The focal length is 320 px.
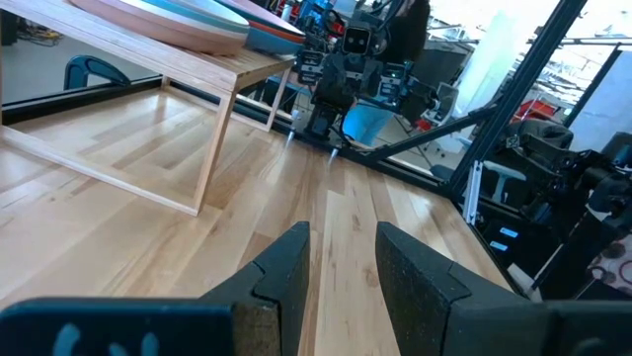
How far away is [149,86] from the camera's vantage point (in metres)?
0.676

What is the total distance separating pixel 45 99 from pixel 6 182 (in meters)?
0.201

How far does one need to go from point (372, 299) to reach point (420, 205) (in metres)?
0.362

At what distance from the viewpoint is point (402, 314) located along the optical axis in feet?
0.272

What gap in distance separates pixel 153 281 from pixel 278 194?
0.238 metres

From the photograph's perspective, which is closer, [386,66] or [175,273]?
[175,273]

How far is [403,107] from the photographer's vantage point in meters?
0.587

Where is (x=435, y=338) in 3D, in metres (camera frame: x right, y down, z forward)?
(0.024, 0.033, 0.066)

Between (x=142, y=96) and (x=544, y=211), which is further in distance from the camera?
(x=544, y=211)

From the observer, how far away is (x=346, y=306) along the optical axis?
1.072 ft

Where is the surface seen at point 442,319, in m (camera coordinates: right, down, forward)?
(0.025, 0.028, 0.063)

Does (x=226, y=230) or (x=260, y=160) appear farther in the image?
(x=260, y=160)

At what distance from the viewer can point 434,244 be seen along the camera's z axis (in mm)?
528

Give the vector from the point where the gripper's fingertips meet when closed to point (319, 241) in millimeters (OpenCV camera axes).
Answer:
(-8, 59, 303)

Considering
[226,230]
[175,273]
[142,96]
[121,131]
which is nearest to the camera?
[175,273]

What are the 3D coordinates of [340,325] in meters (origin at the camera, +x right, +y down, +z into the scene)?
(0.021, 0.137, 0.302)

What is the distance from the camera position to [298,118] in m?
0.791

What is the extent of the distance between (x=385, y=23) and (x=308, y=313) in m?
0.486

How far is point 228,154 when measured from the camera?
1.768 feet

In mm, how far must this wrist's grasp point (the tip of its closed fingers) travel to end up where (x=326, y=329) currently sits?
216

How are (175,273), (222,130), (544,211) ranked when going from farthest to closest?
(544,211)
(222,130)
(175,273)

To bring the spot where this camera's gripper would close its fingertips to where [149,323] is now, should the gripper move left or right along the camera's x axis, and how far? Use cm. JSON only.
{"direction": "left", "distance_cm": 2.9}

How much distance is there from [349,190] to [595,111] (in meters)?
2.373

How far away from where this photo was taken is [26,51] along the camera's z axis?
9.207 ft

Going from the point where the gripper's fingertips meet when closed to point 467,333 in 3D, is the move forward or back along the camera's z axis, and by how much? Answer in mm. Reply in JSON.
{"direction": "back", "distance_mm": 54}

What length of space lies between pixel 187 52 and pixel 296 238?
0.911 ft

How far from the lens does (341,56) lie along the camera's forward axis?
1.799 ft
